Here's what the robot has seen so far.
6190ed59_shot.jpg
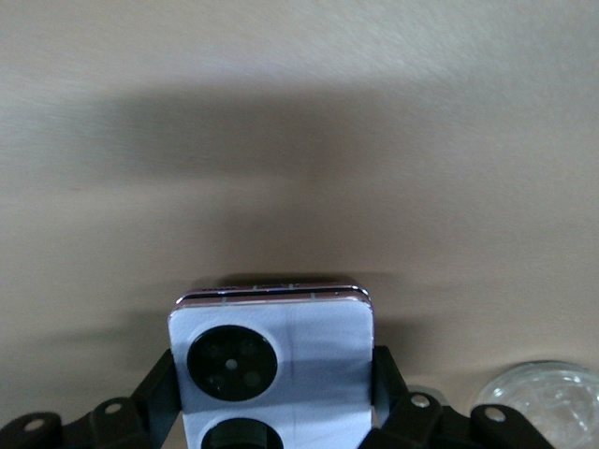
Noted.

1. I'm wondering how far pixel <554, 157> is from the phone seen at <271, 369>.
Straight line: 123 mm.
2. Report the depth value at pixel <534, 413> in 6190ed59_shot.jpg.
Close to 148 mm.
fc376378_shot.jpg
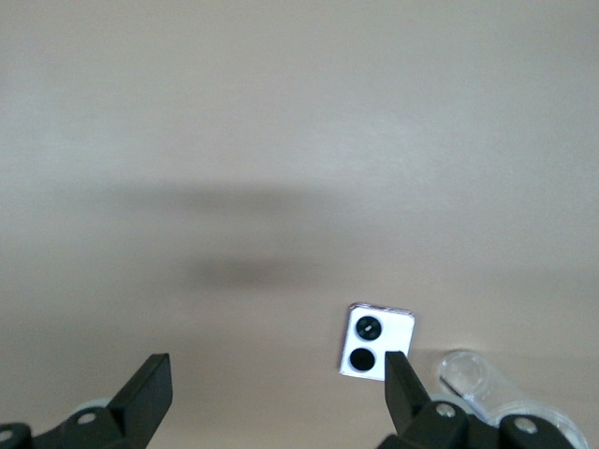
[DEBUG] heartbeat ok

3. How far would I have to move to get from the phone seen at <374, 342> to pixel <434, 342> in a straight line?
approx 75 mm
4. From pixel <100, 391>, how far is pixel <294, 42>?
489 mm or so.
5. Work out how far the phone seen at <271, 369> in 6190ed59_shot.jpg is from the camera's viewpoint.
It's 129 mm away.
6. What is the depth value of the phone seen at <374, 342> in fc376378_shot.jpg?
Depth: 425 mm.
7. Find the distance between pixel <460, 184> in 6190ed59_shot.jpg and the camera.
Estimated at 128 mm.
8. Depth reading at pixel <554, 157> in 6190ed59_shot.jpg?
Looks like 123 mm.
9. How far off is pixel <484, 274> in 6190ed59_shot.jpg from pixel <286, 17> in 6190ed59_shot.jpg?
Approximately 116 mm.
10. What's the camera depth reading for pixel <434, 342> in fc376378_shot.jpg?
Roughly 434 mm from the viewpoint.
